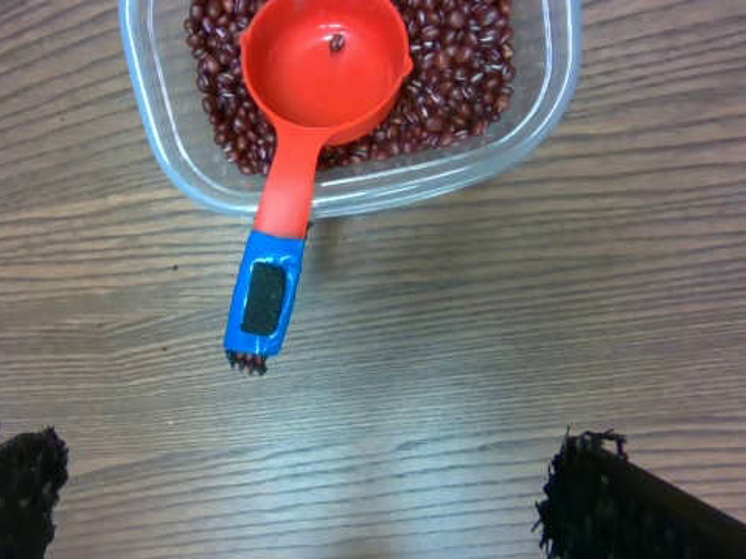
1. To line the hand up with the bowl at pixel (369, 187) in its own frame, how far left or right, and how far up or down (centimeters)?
2.1 centimeters to the right; 2.2 centimeters up
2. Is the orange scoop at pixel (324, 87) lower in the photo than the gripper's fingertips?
no
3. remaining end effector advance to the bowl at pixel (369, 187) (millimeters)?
118 millimeters
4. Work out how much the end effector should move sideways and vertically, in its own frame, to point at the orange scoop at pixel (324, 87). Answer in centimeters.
0.4 centimeters to the right; 5.7 centimeters up
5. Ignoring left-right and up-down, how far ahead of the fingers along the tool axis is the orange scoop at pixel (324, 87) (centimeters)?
14.2 centimeters
